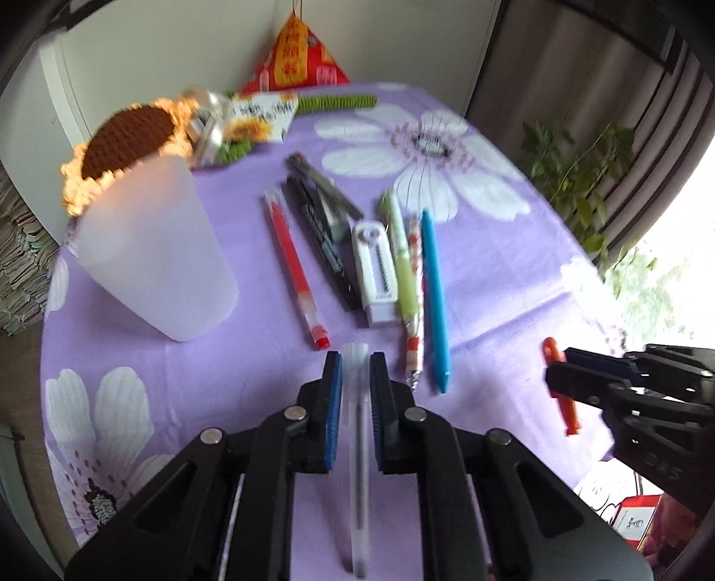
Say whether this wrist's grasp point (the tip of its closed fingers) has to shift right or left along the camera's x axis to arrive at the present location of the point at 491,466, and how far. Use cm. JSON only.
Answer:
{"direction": "right", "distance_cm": 3.6}

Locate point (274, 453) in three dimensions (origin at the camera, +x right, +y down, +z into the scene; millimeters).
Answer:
(-23, 43, 61)

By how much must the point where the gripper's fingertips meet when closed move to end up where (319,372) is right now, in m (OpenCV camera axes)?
(-0.023, 0.013, 0.026)

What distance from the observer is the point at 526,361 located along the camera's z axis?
0.17 meters

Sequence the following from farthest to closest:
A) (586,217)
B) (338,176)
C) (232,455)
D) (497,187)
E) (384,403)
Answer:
(586,217)
(497,187)
(338,176)
(384,403)
(232,455)

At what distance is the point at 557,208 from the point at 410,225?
50.4 cm

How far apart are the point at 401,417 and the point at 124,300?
13.5 cm

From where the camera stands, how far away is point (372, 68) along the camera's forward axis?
1.667 ft

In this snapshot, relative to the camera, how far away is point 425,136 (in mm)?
296

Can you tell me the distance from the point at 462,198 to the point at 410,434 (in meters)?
0.23

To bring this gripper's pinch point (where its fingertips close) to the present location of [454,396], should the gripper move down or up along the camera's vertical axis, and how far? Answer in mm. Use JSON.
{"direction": "down", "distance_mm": 31}

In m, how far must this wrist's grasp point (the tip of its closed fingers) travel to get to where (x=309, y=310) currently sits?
0.06

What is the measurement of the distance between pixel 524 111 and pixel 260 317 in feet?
2.81

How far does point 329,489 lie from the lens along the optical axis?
12.4 centimetres

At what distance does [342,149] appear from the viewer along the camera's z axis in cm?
26.4

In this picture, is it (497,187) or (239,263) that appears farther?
(497,187)

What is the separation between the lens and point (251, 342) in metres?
0.16

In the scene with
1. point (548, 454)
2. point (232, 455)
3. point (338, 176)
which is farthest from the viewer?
point (338, 176)

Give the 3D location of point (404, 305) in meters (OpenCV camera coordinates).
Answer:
(0.028, 0.008, 0.168)

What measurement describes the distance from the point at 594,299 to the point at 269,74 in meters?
0.58

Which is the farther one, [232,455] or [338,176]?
[338,176]

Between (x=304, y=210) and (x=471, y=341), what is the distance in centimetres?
15.9

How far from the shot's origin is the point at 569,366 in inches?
4.45

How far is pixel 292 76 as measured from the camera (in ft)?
1.17

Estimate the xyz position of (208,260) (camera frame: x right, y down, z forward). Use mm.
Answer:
(-79, -16, 128)

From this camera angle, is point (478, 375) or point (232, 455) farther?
point (478, 375)

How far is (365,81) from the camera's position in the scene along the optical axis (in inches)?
21.08
